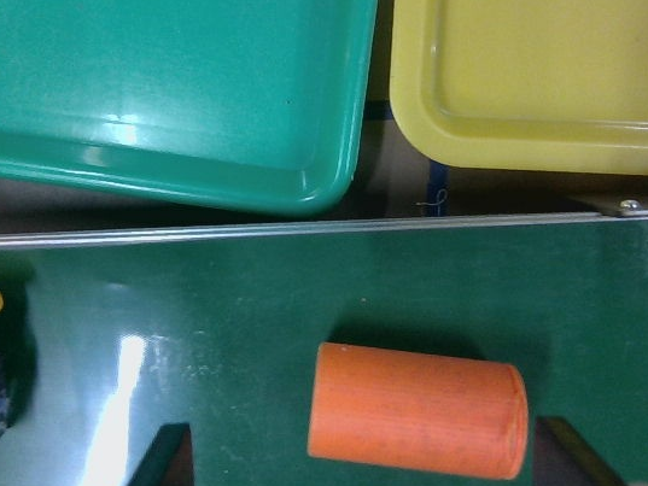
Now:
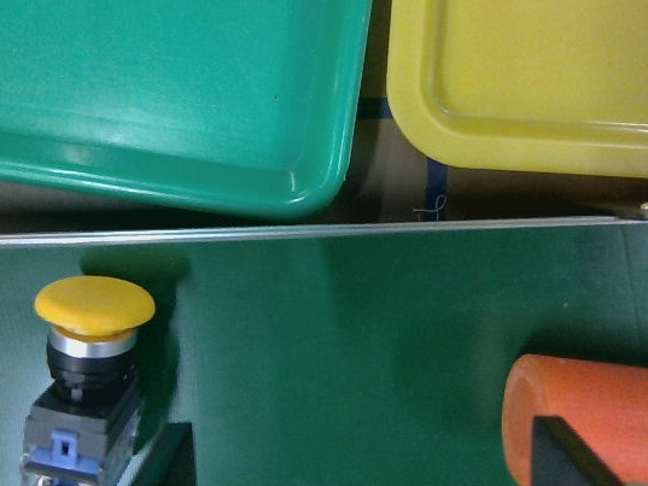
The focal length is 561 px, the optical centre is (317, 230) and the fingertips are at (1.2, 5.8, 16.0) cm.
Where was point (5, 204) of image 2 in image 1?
[45, 203]
